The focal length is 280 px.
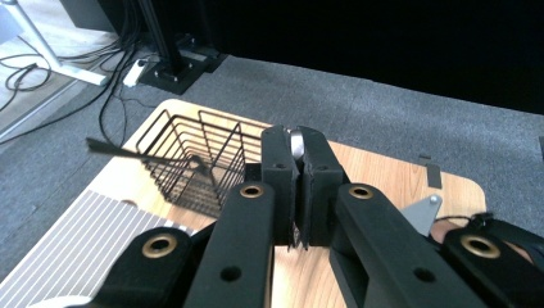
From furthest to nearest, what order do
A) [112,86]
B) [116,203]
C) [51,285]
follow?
[112,86] > [116,203] > [51,285]

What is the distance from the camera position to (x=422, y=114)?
1416 mm

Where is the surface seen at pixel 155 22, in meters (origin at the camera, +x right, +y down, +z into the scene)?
(-0.565, -0.641, 1.345)

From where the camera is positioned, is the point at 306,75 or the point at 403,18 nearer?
the point at 403,18

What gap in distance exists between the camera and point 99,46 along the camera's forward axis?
177.8 centimetres

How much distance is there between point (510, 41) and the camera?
993 mm

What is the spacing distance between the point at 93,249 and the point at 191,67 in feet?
4.73

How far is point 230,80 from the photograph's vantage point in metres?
1.60

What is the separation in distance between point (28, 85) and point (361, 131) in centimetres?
185.3

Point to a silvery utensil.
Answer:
(295, 141)

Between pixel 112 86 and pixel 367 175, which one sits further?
pixel 112 86

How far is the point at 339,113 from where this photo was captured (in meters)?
1.43

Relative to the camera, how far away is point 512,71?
3.508 ft

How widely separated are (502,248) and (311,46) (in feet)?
4.40

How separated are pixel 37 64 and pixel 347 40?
181.0 centimetres

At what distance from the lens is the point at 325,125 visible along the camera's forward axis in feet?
4.54

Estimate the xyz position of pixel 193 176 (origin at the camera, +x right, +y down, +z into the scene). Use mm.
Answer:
(-130, 36, 457)

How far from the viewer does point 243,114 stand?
143.6 centimetres
